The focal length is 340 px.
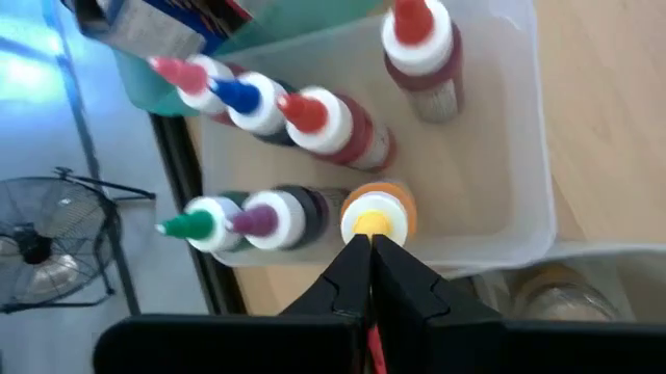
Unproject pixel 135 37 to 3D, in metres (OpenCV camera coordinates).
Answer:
(-0.101, -0.077, 0.168)

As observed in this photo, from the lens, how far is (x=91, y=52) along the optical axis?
167.1 cm

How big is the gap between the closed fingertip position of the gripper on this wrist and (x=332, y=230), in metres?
0.080

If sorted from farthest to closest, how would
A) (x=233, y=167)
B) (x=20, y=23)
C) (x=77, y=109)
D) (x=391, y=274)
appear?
(x=20, y=23) → (x=77, y=109) → (x=233, y=167) → (x=391, y=274)

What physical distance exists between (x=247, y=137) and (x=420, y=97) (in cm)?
15.6

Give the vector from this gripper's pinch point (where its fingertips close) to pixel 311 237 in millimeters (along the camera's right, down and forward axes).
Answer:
(-22, 4, 58)

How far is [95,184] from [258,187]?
1.343 meters

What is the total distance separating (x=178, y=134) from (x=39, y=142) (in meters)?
2.122

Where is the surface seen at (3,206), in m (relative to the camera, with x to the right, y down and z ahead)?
(-1.134, 0.054, 1.138)

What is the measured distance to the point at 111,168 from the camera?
1582mm

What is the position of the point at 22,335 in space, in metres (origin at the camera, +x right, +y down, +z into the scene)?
(-1.675, 0.773, 1.786)

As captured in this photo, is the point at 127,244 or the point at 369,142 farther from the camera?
the point at 127,244

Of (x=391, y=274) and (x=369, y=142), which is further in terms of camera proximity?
(x=369, y=142)

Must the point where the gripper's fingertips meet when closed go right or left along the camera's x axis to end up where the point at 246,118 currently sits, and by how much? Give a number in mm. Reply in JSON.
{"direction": "left", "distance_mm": 52}

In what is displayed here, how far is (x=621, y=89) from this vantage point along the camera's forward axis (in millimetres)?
186

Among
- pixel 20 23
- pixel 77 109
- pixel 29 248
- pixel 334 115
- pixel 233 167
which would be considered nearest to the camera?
pixel 334 115

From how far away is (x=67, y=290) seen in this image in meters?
1.340

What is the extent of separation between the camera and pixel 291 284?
258 mm

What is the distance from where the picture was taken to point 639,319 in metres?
0.180

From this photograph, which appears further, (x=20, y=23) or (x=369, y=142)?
(x=20, y=23)

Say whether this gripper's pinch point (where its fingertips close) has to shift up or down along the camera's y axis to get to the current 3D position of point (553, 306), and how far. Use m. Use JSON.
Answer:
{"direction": "down", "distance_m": 0.031}

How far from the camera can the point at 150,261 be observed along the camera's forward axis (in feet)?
4.803

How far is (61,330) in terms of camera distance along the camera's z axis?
1671 millimetres

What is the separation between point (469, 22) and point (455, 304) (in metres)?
0.212

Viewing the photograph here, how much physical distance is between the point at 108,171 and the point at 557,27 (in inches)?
72.55

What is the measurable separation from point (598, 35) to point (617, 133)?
0.057 m

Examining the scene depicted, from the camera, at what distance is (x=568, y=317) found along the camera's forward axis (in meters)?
0.141
